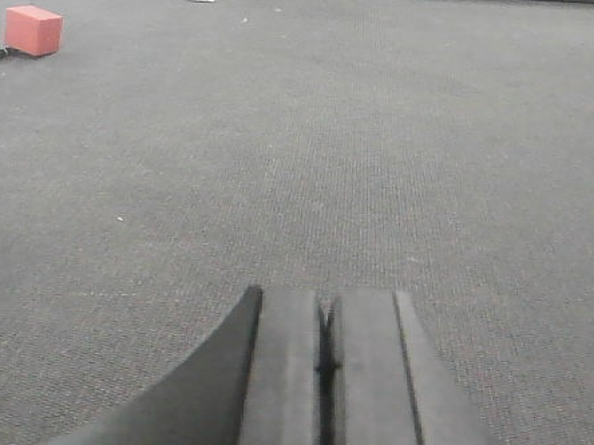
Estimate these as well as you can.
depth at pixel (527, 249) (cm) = 37.1
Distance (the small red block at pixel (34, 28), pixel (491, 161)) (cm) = 40.6
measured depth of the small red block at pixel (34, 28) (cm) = 58.1
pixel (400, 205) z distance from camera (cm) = 40.9
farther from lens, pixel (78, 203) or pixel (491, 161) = pixel (491, 161)
